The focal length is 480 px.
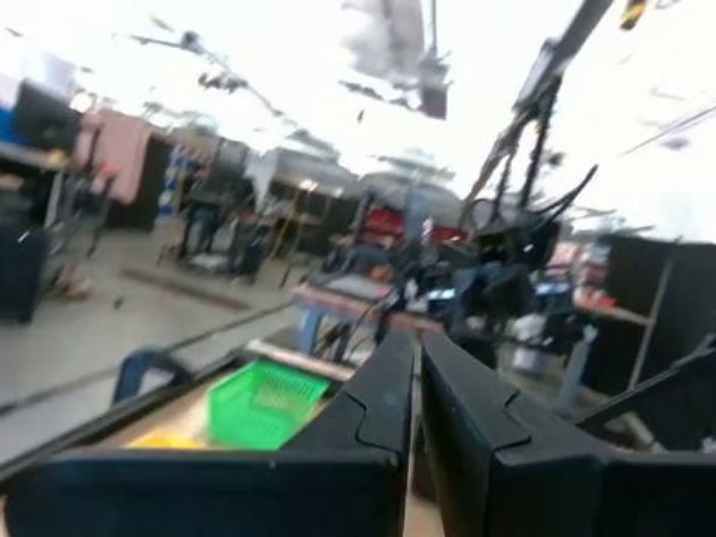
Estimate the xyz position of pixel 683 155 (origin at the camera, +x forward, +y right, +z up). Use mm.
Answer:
(4055, 2819, 975)

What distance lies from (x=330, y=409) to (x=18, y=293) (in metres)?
3.764

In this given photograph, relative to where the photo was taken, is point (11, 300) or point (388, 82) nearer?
point (11, 300)

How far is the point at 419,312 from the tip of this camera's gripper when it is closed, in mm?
1746

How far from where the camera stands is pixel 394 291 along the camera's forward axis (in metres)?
1.825

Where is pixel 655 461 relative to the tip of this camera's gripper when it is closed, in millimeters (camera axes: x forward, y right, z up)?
(-75, 8, 6)

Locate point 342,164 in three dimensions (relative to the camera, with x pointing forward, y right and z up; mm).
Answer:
(5558, -174, 1186)

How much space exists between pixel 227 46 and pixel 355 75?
1374 mm

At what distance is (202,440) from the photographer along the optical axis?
560mm

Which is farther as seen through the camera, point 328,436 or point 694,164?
point 694,164

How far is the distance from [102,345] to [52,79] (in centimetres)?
298.0

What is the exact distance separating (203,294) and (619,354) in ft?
13.021

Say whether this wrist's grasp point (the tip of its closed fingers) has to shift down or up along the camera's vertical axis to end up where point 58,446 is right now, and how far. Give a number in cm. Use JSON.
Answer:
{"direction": "down", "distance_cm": 14.8}

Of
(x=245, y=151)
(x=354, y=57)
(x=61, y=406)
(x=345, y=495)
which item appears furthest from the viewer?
(x=245, y=151)

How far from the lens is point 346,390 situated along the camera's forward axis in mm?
74

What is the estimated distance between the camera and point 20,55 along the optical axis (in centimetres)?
443.9

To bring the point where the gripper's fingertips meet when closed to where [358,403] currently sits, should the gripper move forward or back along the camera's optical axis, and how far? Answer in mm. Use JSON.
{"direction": "back", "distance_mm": 40}

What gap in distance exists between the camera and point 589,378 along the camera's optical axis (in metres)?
3.987

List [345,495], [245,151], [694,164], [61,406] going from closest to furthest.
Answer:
[345,495] → [61,406] → [694,164] → [245,151]

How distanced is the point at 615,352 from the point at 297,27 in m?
4.173

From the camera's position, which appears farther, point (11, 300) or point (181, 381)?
point (11, 300)

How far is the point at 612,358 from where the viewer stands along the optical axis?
3925mm

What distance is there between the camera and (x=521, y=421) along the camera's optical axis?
2.52 inches

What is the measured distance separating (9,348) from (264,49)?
12.312ft

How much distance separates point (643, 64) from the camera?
3627 mm

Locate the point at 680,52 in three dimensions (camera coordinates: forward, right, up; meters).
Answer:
(3.415, 2.352, 1.571)

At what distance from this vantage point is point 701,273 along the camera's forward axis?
3.418 meters
